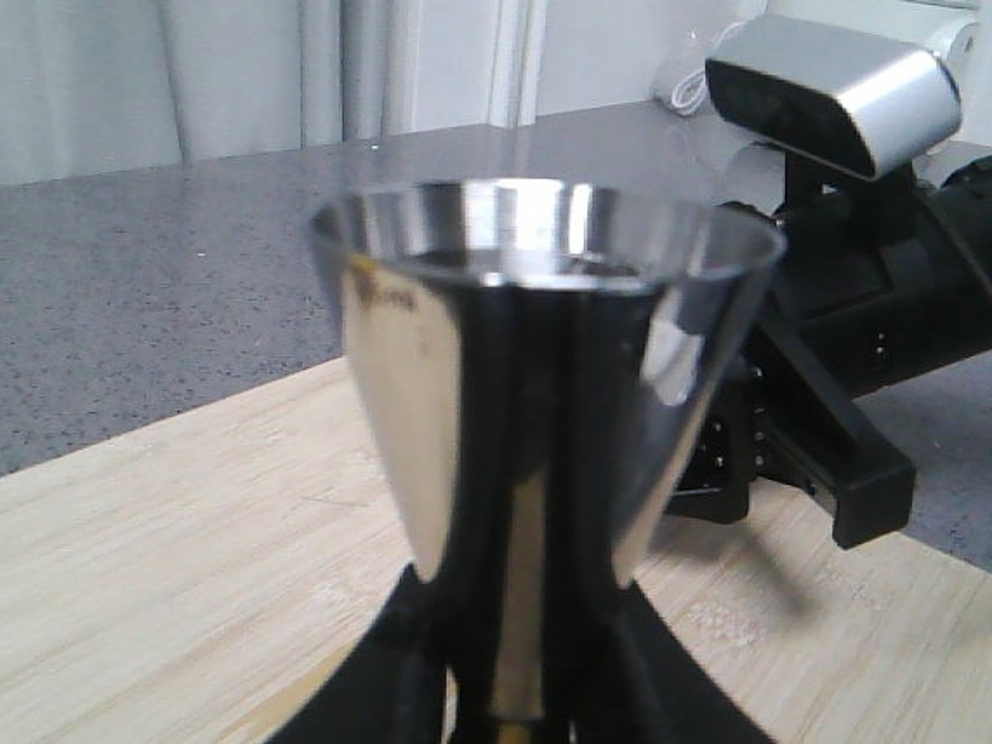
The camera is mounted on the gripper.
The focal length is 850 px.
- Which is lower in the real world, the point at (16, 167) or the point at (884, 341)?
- the point at (16, 167)
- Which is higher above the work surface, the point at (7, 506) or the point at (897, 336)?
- the point at (897, 336)
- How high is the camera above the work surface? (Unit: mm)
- 160 millimeters
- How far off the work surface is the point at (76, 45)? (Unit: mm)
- 75 millimeters
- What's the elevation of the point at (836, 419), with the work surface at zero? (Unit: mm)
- 66 millimeters
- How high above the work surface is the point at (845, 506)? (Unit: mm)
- 52 millimeters
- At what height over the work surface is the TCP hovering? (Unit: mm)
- 79 millimeters
